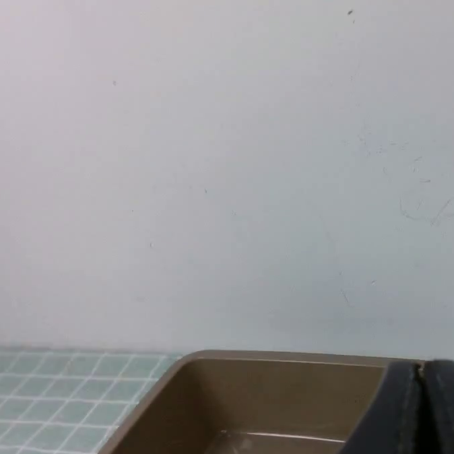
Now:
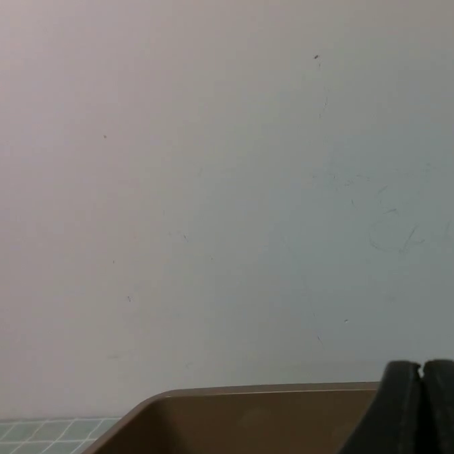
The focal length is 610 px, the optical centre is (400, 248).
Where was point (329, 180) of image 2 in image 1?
[361, 150]
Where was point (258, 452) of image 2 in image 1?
[291, 411]
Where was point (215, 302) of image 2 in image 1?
[240, 259]
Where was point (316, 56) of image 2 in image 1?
[349, 19]
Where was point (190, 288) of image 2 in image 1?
[215, 244]
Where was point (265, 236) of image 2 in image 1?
[291, 201]
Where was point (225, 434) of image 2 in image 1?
[258, 394]
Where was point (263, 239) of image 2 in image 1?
[290, 203]
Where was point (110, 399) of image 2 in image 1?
[139, 337]
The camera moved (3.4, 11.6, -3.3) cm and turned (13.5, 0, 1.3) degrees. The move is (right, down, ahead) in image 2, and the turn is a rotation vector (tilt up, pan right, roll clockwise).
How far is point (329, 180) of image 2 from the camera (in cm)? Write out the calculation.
Match in image 1: (361, 150)
Lens distortion: small
With the camera's turn undone = (361, 150) rotated by (-13.5, 0, -1.3) degrees = (361, 296)
Disparity in y = 296 - 180 = 116 px
Pixels from centre = 296 - 248 = 48 px
Depth = (focal length * move down - pixels from centre * move ahead) / disparity = (610 * 11.6 - 48 * (-3.3)) / 116 = (7076 - (-158.4)) / 116 = 7234.4 / 116 = 62.4 cm
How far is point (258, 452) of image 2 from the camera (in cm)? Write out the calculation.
Match in image 1: (291, 411)
Lens distortion: small
With the camera's turn undone = (291, 411) rotated by (-13.5, 0, -1.3) degrees = (286, 581)
Disparity in y = 581 - 452 = 129 px
Pixels from centre = 581 - 248 = 333 px
Depth = (focal length * move down - pixels from centre * move ahead) / disparity = (610 * 11.6 - 333 * (-3.3)) / 129 = (7076 - (-1098.9)) / 129 = 8174.9 / 129 = 63.4 cm
